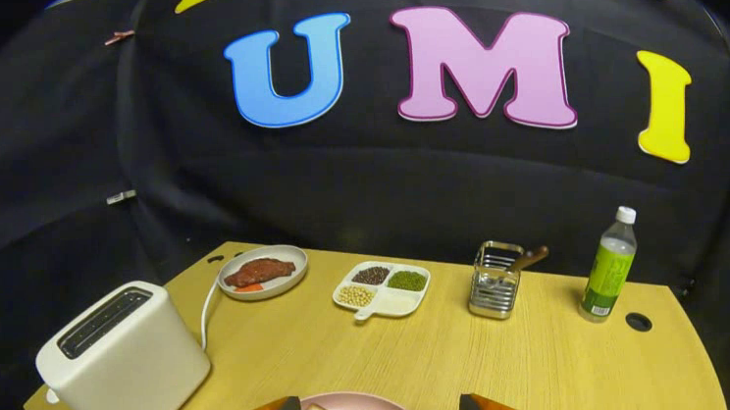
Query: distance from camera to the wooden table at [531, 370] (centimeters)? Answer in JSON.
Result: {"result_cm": 32.9}
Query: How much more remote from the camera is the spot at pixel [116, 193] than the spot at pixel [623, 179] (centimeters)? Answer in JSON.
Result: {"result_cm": 36.3}
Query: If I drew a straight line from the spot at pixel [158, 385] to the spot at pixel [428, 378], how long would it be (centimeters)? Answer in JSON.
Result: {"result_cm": 35.6}
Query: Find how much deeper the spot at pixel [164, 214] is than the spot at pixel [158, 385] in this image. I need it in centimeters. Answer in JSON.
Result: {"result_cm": 67.9}
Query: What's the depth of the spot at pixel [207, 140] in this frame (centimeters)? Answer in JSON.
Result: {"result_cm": 83.0}
